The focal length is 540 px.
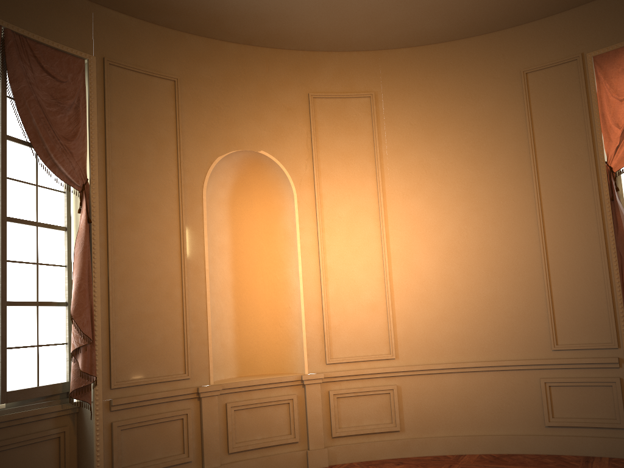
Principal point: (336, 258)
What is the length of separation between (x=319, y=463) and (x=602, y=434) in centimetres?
264

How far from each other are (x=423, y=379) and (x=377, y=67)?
10.9 ft

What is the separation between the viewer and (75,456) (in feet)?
14.3

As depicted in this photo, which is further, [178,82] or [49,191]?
[178,82]

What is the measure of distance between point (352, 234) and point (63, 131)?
278 centimetres

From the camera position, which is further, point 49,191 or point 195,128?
point 195,128

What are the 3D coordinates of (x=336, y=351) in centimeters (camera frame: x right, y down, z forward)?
(0, 93, 542)

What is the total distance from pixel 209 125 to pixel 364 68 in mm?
1800

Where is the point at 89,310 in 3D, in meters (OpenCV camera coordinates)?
(-1.93, 0.40, 4.23)

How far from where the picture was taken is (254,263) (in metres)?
5.73

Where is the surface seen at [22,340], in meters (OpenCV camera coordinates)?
(-2.32, 0.61, 4.00)

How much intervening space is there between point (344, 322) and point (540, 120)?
2.81m

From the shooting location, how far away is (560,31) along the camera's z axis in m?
5.34

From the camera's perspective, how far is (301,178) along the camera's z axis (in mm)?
5569

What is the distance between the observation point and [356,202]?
18.5 feet

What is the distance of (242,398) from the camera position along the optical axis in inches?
199

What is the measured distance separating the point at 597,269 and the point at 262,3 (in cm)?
392

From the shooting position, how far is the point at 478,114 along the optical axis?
221 inches

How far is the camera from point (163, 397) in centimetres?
461

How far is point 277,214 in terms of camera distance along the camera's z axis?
18.8 feet

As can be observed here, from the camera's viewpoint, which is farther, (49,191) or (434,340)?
(434,340)
